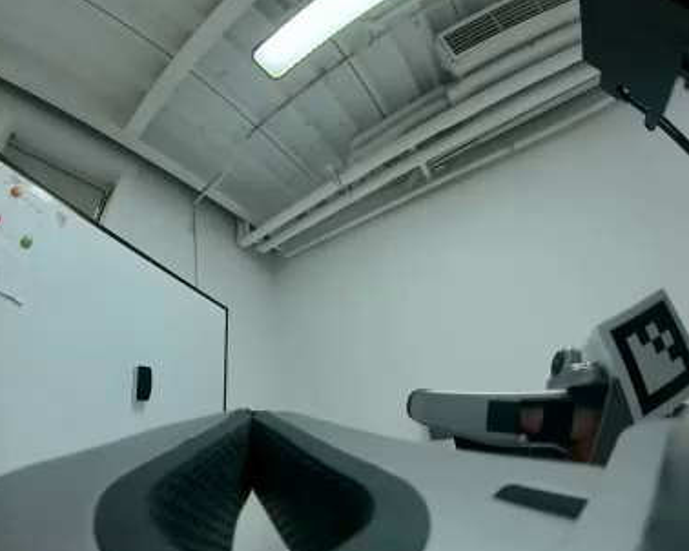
Quick one: the eraser at (143, 384) or the spot at (451, 188), which is farther out from the camera?
the spot at (451, 188)
Is the spot at (219, 281) nearer the camera than the spot at (133, 126) is?
no
Please tell me the depth of the spot at (71, 190) as seen from the camera. I need it in centimetres.
112.5 cm, roughly.
Find the depth of the spot at (41, 207). I need it in centimetres.
The depth is 43.4 cm.
Please estimate how far the eraser at (143, 384) lies from the spot at (451, 188). I need it in centimetres.
They're about 224.9 cm apart.
